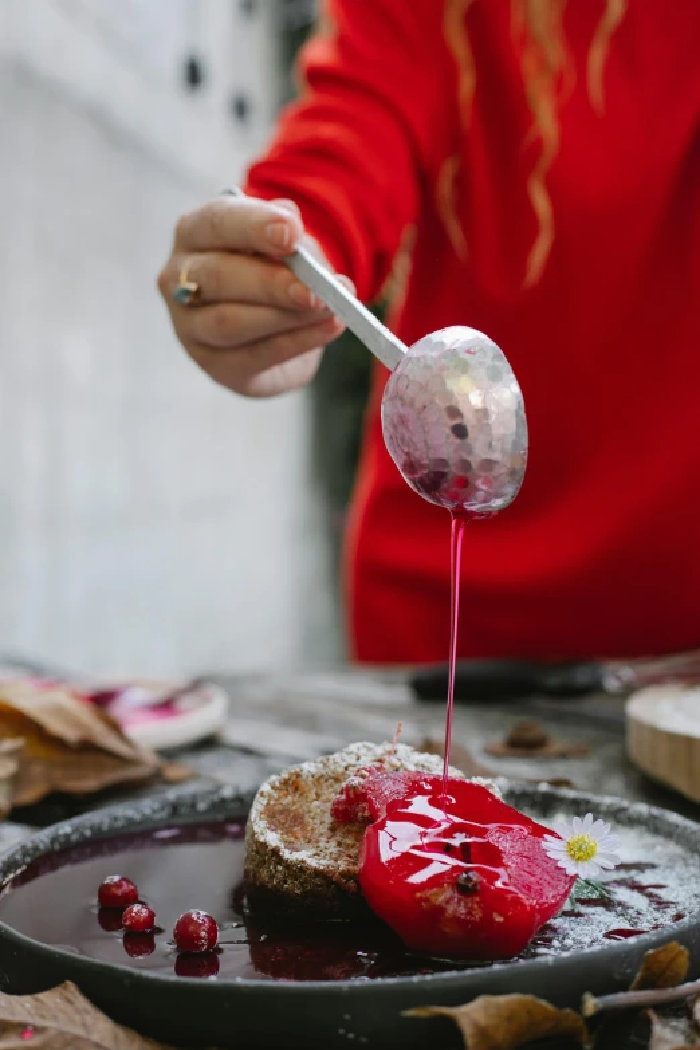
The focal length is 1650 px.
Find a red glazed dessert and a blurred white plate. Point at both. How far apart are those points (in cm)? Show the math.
Red glazed dessert: at (456, 866), depth ≈ 59.0 cm
Blurred white plate: at (165, 711), depth ≈ 101.3 cm
Difference across the image ≈ 15.1 cm
Depth difference = 101.3 - 59.0 = 42.3 cm
Straight-line distance = √(difference across the image² + depth difference²) = √(15.1² + 42.3²) = 44.9 cm
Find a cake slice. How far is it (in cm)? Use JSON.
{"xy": [313, 837], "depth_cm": 65.7}
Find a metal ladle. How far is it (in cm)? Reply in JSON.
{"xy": [439, 402], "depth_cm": 66.0}
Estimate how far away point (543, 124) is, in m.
1.277
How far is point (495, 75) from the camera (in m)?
1.314
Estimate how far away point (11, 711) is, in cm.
89.3
